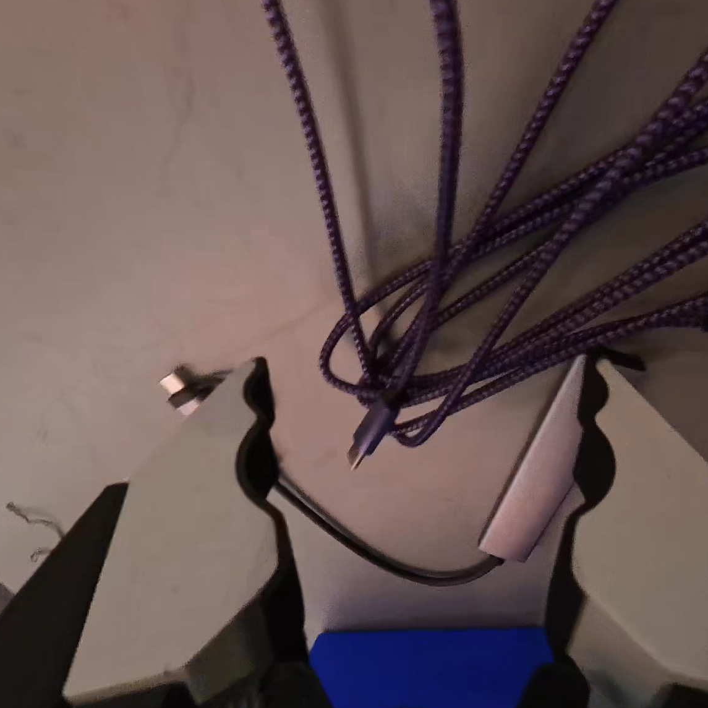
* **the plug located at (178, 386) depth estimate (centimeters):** 21
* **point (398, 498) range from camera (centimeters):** 21
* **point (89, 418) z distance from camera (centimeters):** 24
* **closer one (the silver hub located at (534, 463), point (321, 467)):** silver hub located at (534, 463)
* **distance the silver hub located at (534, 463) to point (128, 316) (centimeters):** 16
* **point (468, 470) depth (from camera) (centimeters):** 19
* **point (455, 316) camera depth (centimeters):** 15
